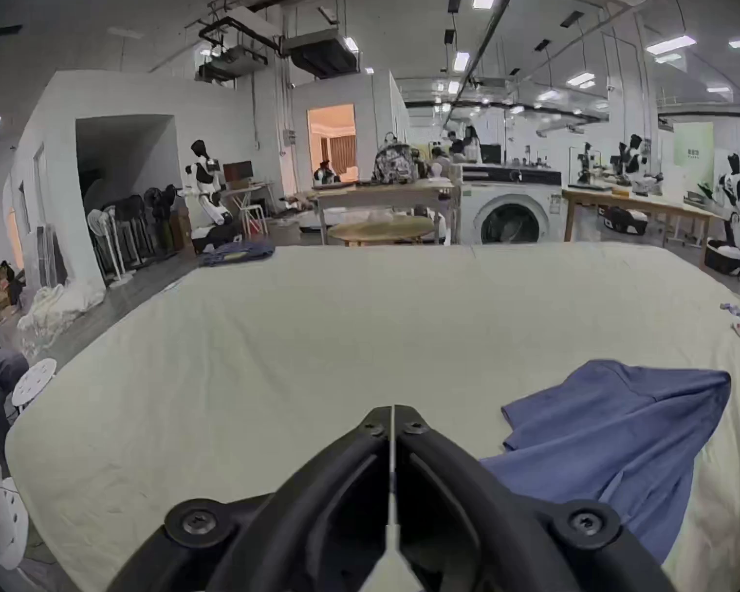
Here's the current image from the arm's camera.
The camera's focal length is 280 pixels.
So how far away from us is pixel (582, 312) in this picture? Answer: 479 millimeters
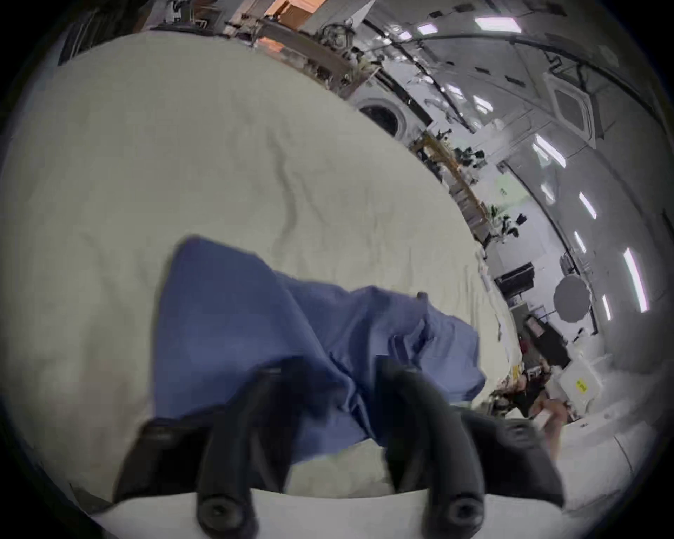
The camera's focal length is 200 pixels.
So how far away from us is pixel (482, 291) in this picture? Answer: 509 millimeters
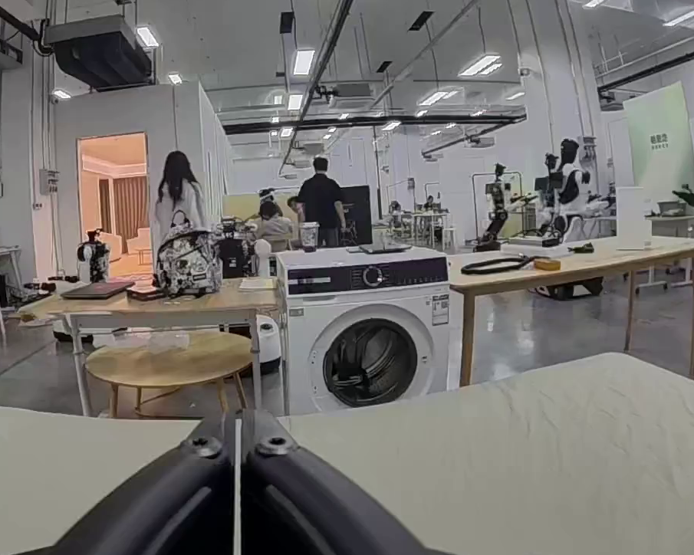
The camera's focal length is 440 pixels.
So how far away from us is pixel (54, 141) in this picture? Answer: 5186 millimeters
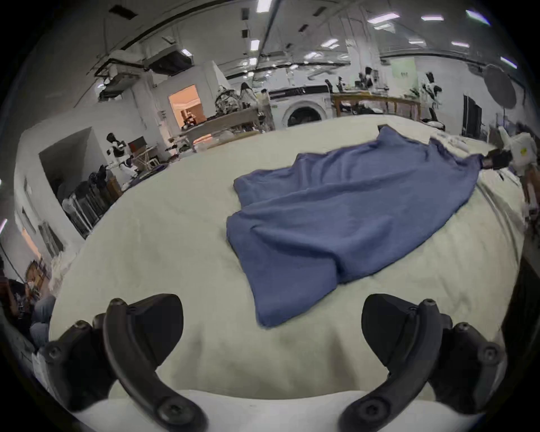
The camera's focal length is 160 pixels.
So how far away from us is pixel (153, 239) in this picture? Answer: 254 millimeters
